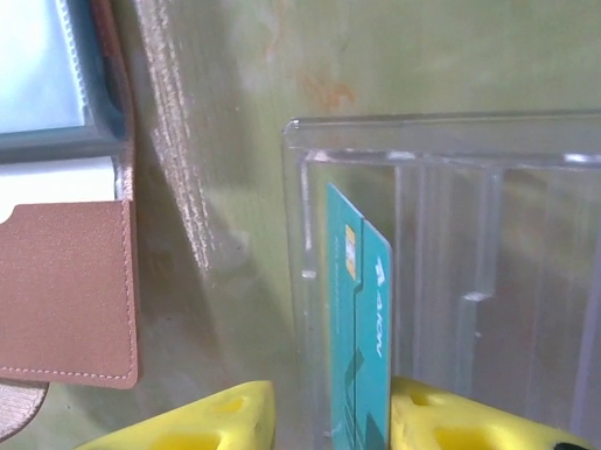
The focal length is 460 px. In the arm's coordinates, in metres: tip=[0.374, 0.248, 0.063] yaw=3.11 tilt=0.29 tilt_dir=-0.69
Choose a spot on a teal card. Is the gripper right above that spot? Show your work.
Teal card: pixel (361, 280)
Where the gripper would land: (332, 384)
Offset right in the image ≈ 0.007 m
Offset up in the image ≈ 0.026 m
Image right, in the arm's axes = (cos(yaw), sin(yaw)) = (cos(3.11), sin(3.11)) = (-1.000, 0.032)
Image up, in the arm's axes = (-sin(yaw), cos(yaw)) = (-0.032, -1.000)
Move = offset right * image right + offset up * image up = 0.007 * (-1.000, 0.032) + 0.026 * (-0.032, -1.000) = (-0.008, -0.026) m
Target = tip + move = (0.374, 0.248) + (-0.008, -0.026) = (0.366, 0.222) m
Distance to move = sqrt((-0.008)^2 + (-0.026)^2) = 0.027 m
Lined up (within 0.02 m)? 0.027 >= 0.02, so no
